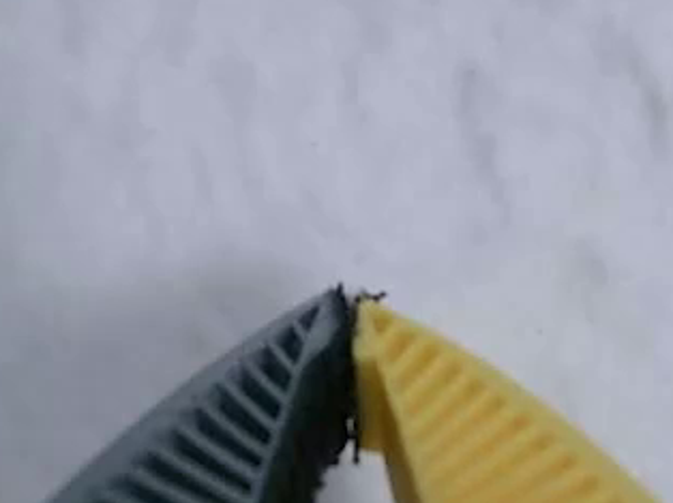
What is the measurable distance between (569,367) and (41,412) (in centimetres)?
7.5

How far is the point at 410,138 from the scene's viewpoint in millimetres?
139

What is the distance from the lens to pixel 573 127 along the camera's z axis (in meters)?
0.136

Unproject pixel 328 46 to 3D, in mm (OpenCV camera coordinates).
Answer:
(-1, -30, 141)

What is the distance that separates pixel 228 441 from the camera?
0.347ft

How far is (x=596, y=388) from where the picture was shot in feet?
0.443

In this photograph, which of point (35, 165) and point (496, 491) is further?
point (35, 165)

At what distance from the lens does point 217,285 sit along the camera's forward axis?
0.143 meters

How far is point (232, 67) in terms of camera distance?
0.470 ft

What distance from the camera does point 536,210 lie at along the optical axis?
0.137m

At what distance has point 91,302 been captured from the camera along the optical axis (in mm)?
146

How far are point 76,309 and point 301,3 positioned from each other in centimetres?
5.6

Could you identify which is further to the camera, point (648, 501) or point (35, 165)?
point (35, 165)

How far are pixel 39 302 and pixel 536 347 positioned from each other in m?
0.072

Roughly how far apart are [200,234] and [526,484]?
0.210 feet

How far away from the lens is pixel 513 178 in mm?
137

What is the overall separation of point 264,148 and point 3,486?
2.39 inches

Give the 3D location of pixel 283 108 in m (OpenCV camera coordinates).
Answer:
(-0.008, -0.021, 0.142)

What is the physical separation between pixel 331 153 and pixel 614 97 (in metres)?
0.041

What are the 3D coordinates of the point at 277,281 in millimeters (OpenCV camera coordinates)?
(-8, 4, 142)
